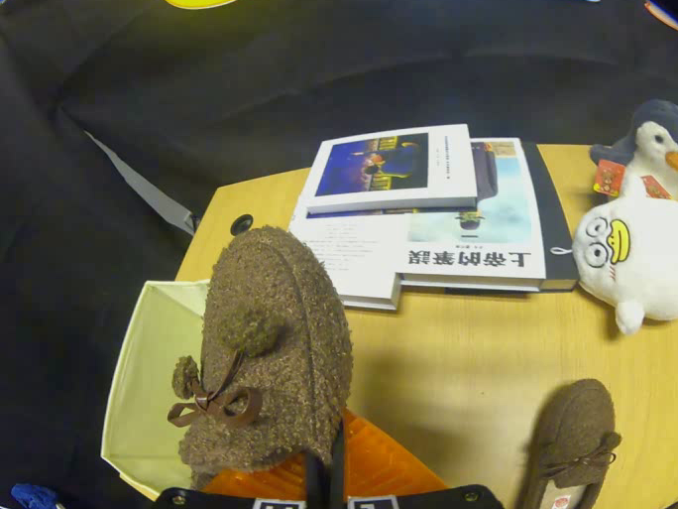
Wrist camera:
Determine the distance from the cream fabric storage box near x=149, y=380 to the light wooden round table near x=477, y=370. Answer in centimetres. Use a full sentence.
=> The vector from the cream fabric storage box near x=149, y=380 to the light wooden round table near x=477, y=370 has a length of 39.3 centimeters.
Distance of pixel x=434, y=58 from the lens? Answer in centimetres. Use a full sentence.
=> Seen from the camera, pixel x=434, y=58 lies at a depth of 45.3 centimeters.
Tell me the distance from the viewpoint to the light wooden round table near x=477, y=370. Answer in centimetres. Use a full sentence.
=> The light wooden round table near x=477, y=370 lies at roughly 31.7 centimeters from the camera.
Camera-to-small bow near x=572, y=458 range? Answer in centimetres. Use a full sentence.
=> In camera coordinates, the small bow near x=572, y=458 has a depth of 16.9 centimeters.
Distance of pixel x=75, y=216 from the lens? Answer in centimetres. Use a full sentence.
=> The depth at pixel x=75, y=216 is 67.5 centimeters.
What's the difference between how far pixel x=204, y=177 is and how far the cream fabric storage box near x=149, y=380 is from the camera? Answer in centimetres. Use a full sentence.
=> Compared with the cream fabric storage box near x=149, y=380, pixel x=204, y=177 is farther from the lens by 47.4 centimeters.
I'd like to know how much farther pixel x=107, y=447 is than pixel x=371, y=443 from where the camera is. Answer in centimetres. Use a full sentence.
=> The camera's distance to pixel x=107, y=447 is greater than its distance to pixel x=371, y=443 by 13.2 centimeters.
Pixel x=88, y=213 — depth? Answer in centimetres. Use a full sentence.
=> Measured from the camera, pixel x=88, y=213 is 71.3 centimeters away.
